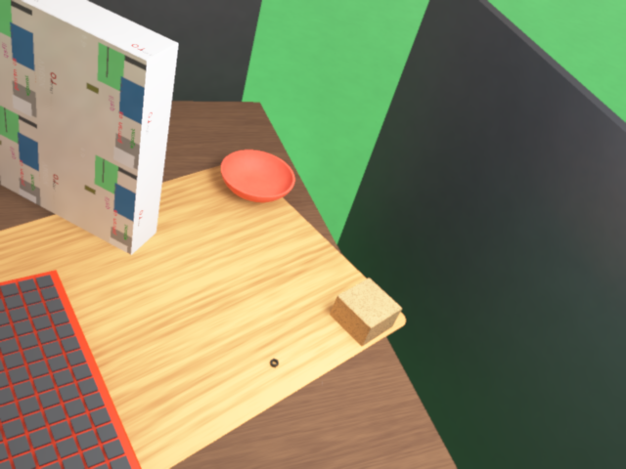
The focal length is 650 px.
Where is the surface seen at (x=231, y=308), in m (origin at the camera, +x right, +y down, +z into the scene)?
(-0.101, 0.092, 0.802)

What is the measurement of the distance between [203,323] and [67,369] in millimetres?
167

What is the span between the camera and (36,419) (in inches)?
24.41

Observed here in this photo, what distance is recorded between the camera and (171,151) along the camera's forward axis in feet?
3.288

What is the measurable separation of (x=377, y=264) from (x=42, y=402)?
0.876 metres

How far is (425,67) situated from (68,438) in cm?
88.0

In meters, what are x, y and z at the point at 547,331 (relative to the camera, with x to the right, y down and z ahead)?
(0.351, 0.146, 0.967)

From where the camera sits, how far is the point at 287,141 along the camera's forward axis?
2.536m

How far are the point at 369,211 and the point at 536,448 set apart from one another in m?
0.606

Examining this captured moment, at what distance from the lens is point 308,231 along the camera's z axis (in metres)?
0.943

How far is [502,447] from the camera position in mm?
1080

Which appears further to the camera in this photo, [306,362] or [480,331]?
[480,331]

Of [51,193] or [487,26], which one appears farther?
[487,26]

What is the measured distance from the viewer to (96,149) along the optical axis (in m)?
0.743

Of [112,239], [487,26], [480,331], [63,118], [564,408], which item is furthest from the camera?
[480,331]

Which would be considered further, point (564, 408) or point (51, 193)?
point (564, 408)

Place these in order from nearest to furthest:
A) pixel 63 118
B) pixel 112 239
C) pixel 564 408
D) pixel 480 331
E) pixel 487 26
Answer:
pixel 63 118
pixel 112 239
pixel 564 408
pixel 487 26
pixel 480 331

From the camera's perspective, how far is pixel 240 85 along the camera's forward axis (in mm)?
1263

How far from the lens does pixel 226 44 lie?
118.9 centimetres

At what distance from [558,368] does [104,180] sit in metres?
0.690

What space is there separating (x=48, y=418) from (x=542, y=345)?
2.296 feet

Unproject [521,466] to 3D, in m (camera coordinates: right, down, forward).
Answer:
(0.337, 0.374, 1.041)

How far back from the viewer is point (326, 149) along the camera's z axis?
2563mm
